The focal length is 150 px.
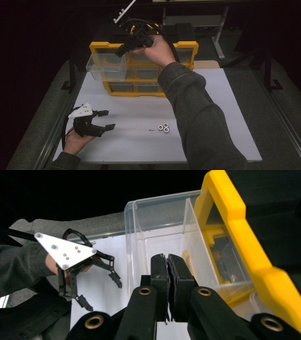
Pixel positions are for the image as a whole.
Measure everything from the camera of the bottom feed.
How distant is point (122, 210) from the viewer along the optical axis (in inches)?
50.62

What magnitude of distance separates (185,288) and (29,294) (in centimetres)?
143.2

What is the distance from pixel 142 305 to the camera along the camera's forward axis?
62 millimetres

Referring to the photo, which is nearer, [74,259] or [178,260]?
[178,260]

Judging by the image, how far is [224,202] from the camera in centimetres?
14.8

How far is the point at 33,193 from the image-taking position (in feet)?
3.29

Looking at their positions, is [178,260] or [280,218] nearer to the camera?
[178,260]

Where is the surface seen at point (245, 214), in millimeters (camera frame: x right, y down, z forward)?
(89, -38, 143)

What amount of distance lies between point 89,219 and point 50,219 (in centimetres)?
29.5

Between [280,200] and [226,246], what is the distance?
10.2 centimetres

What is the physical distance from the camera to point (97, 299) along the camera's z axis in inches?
16.69

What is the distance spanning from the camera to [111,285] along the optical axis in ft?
1.44

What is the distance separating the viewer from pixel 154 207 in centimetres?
19.4

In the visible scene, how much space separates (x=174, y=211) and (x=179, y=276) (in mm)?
142

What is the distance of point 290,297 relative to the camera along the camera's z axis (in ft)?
0.34

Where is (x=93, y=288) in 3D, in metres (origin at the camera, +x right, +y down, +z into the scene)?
(-0.163, 0.096, 0.438)

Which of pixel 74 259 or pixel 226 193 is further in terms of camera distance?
pixel 74 259

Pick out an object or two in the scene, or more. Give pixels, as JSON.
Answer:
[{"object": "pulled-out clear drawer", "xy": [156, 237]}]
